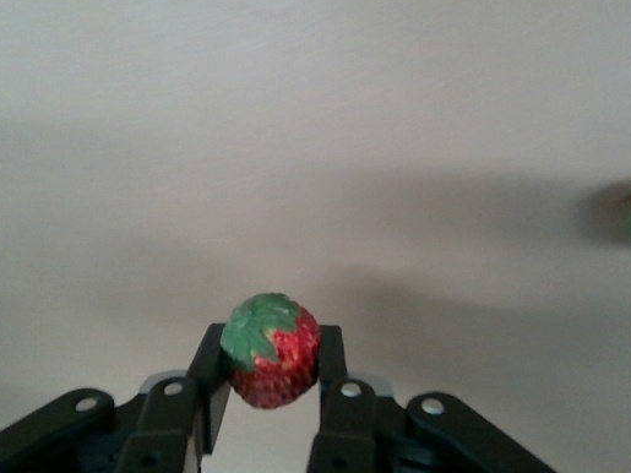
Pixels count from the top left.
Tell me how wide the strawberry near x=271, y=335 is. (Unit: metres) Answer in JSON. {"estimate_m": 0.027}
